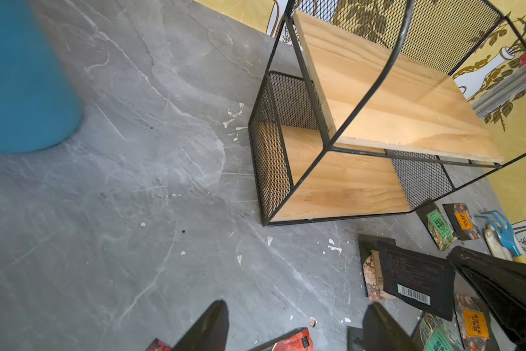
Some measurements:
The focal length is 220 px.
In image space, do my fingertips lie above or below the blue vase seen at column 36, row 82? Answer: In the image, the fingertips are below the blue vase seen at column 36, row 82.
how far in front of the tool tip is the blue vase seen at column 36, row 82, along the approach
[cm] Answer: Roughly 13.5cm.
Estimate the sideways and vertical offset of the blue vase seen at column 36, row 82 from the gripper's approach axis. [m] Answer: To line the gripper up with the blue vase seen at column 36, row 82 in its own frame, it should move 0.211m left and 0.081m up.
